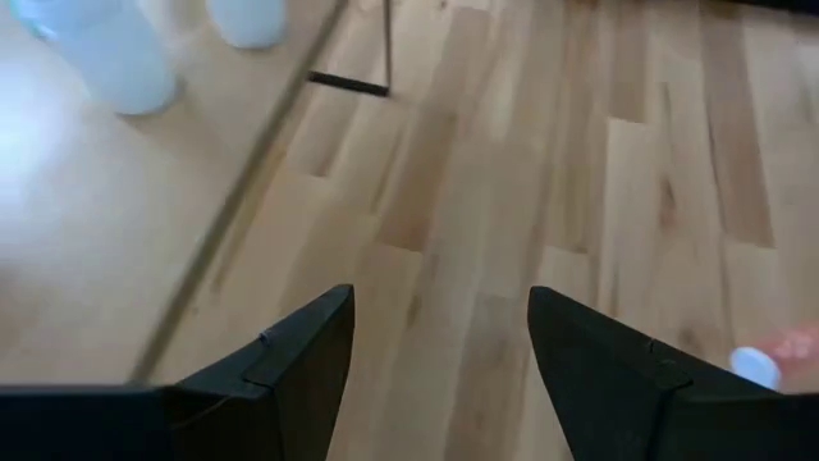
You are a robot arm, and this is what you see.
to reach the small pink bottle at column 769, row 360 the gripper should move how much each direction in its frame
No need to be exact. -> 218 mm to the right; 110 mm down; 123 mm forward.
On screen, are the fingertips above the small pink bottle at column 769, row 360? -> Yes.
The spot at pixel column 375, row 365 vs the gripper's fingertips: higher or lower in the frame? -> Lower.
